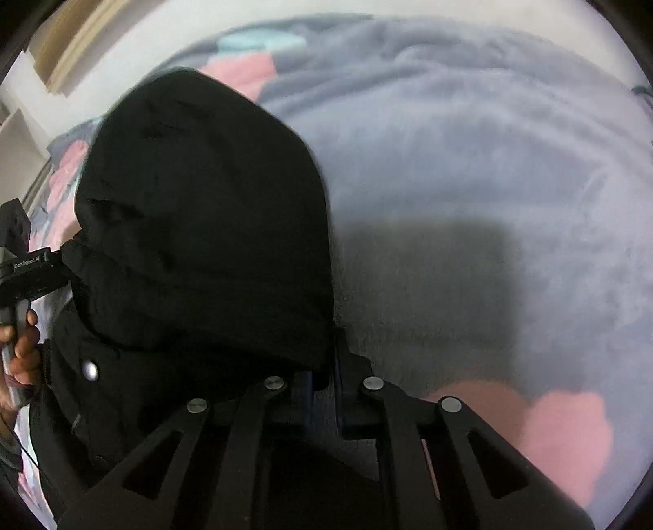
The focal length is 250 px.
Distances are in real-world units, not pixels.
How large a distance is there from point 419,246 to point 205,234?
0.103 metres

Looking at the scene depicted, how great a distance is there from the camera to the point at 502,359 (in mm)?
93

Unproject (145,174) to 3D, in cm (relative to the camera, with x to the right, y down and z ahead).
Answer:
(-11.0, -6.0, 11.7)

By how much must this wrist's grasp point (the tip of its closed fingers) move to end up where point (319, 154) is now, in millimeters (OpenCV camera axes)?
(-4, -108, 13)

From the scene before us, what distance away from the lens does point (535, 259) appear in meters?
0.092

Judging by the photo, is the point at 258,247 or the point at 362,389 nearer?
the point at 362,389

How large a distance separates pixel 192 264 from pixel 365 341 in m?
0.089

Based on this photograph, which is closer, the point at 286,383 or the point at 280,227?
the point at 286,383

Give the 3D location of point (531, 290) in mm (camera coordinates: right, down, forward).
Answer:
(100, 9, 91)

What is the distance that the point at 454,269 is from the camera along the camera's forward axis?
0.357ft

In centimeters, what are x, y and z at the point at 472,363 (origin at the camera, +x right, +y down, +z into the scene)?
(7.0, 4.3, 9.8)

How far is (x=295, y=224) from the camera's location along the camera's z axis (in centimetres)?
11.9

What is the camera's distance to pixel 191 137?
0.124m

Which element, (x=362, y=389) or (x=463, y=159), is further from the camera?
(x=463, y=159)

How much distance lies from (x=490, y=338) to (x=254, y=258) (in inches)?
4.56

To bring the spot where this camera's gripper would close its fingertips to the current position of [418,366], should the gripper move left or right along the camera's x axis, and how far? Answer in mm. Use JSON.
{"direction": "right", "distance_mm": 43}

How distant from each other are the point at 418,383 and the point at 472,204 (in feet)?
0.301

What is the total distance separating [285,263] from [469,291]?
0.285ft

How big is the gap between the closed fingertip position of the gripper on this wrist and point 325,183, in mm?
88

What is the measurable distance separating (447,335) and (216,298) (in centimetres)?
10.5

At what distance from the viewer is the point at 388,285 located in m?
0.119

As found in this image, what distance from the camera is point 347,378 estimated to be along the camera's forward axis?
7.8cm

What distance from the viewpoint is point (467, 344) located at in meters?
0.101

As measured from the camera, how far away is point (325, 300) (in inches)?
4.49

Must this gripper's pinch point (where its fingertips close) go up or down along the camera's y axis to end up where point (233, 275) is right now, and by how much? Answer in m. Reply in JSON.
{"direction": "up", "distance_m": 0.035}
